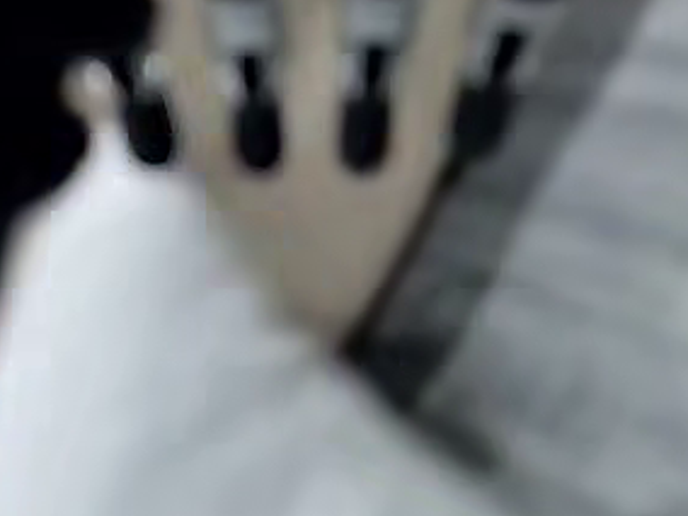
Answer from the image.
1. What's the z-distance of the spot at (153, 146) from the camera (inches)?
7.8 in.
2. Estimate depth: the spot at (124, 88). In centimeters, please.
15.8 cm.
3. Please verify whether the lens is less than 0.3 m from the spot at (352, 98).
Yes.
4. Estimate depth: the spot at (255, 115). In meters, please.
0.175 m.
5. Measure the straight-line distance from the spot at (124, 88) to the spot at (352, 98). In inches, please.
1.9 in.
